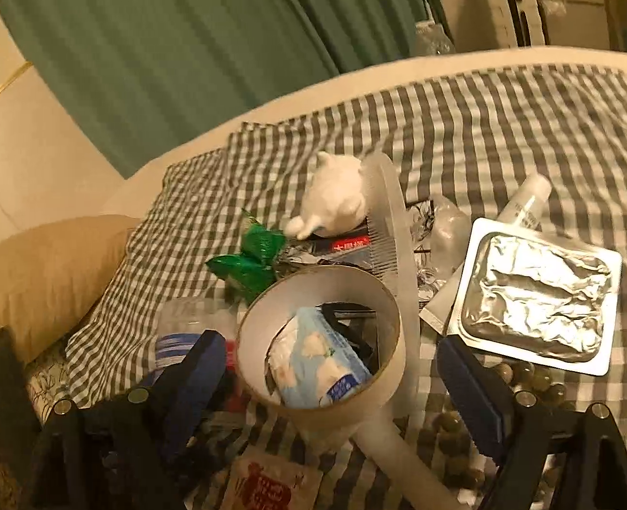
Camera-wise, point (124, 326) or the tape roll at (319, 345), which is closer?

tape roll at (319, 345)

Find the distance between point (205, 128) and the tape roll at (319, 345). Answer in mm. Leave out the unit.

1192

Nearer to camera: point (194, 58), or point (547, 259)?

point (547, 259)

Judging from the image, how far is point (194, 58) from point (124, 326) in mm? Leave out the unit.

1156

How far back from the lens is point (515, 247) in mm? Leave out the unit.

129

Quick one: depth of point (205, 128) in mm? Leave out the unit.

1098

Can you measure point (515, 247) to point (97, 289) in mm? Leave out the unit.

569

